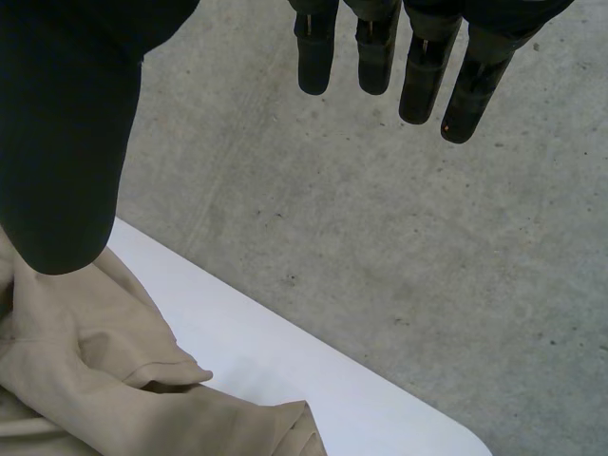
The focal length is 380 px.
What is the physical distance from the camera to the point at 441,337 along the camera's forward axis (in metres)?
0.649

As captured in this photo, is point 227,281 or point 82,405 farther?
point 227,281

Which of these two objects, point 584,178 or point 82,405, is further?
point 584,178

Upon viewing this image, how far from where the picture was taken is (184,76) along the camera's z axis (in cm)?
68.2

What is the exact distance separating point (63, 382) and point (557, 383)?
71.0 centimetres

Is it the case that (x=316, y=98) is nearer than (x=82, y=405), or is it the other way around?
(x=82, y=405)

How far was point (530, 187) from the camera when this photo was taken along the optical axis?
58.8 cm

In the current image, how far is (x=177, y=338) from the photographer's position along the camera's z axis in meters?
0.562

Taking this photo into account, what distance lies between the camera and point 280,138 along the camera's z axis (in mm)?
662

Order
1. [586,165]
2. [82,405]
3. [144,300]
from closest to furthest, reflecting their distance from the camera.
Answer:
[82,405], [144,300], [586,165]

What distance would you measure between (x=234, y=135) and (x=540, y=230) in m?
0.538

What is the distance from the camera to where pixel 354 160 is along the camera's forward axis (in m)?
0.641

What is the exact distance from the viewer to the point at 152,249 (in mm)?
703

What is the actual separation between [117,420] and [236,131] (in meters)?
0.523

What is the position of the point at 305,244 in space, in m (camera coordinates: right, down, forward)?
(0.009, 0.036, 0.678)

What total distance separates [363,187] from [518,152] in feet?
0.812

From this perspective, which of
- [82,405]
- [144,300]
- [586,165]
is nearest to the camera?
[82,405]

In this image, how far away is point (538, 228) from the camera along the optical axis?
1.944 feet

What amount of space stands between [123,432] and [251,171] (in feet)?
1.629

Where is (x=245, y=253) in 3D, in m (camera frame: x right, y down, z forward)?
(-0.103, 0.053, 0.705)

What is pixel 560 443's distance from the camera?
24.77 inches

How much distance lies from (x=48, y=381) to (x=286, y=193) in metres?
0.470

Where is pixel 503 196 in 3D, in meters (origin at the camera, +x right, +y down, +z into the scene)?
(0.326, -0.046, 0.598)
